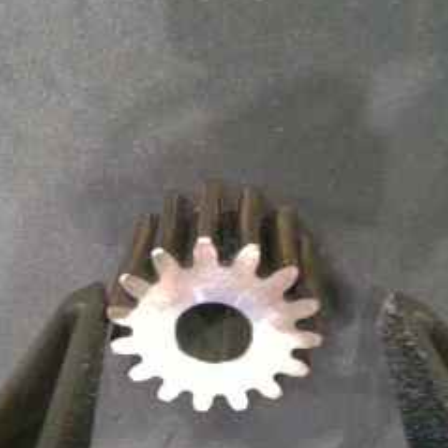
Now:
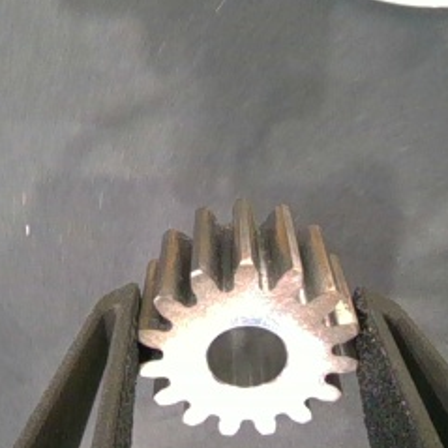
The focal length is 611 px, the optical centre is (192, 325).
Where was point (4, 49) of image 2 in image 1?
[351, 61]
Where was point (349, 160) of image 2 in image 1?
out of view
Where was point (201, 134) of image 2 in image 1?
out of view
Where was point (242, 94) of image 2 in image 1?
out of view
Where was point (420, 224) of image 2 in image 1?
out of view
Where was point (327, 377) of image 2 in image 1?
on the gripper
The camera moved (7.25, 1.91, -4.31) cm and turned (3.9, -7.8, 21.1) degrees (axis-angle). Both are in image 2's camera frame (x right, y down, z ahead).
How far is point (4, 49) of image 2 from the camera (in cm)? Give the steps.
Match in image 1: (351, 61)
Lens distortion: small
Without the rotation = (351, 61) rotated by (-3.9, 7.8, -21.1) degrees = (334, 46)
Disparity in x = 334 - 4 = 330 px
Pixels from centre = 334 - 192 = 142 px
Depth = (focal length * move right - pixels from centre * move ahead) / disparity = (611 * 7.25 - 142 * (-4.31)) / 330 = (4429.75 - (-612.02)) / 330 = 5041.77 / 330 = 15.3 cm
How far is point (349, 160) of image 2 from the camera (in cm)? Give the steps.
Match in image 1: out of view, so can't triangulate
Depth ≈ 17.1 cm
